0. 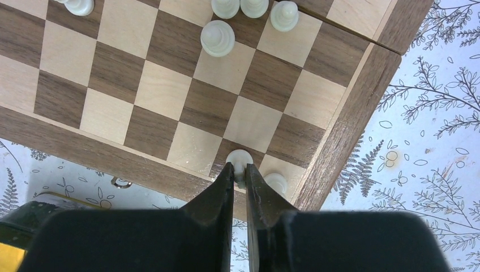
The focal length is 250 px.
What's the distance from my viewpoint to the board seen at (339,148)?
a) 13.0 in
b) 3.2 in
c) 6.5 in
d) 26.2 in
c) 6.5 in

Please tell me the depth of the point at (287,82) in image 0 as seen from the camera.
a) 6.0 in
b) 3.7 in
a) 6.0 in

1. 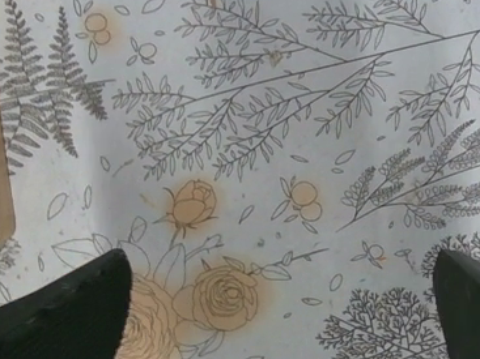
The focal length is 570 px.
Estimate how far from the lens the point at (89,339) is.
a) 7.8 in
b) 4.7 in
b) 4.7 in

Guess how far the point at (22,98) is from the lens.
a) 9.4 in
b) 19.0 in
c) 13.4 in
a) 9.4 in

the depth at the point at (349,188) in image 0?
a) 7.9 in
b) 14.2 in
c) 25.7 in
a) 7.9 in

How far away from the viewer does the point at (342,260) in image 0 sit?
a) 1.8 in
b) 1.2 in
b) 1.2 in

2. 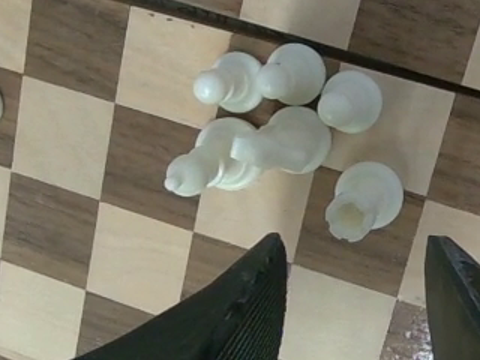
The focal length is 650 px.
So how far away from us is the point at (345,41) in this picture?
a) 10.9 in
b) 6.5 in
b) 6.5 in

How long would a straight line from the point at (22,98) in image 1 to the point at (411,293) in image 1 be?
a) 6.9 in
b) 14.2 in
a) 6.9 in

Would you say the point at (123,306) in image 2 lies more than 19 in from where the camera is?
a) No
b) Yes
a) No

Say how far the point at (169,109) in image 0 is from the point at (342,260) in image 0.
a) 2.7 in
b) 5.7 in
b) 5.7 in

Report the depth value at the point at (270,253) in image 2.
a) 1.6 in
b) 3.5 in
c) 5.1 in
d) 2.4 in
c) 5.1 in

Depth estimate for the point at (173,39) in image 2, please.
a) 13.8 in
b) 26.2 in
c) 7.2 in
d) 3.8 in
c) 7.2 in

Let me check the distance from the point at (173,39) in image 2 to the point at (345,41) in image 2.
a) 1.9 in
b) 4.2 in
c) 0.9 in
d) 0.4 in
a) 1.9 in

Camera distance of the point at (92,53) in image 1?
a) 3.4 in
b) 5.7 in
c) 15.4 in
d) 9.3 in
d) 9.3 in

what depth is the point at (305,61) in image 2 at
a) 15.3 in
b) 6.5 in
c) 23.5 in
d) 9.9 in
b) 6.5 in

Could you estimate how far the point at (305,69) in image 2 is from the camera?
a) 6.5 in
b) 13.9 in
a) 6.5 in

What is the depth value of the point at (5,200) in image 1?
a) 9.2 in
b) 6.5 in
a) 9.2 in

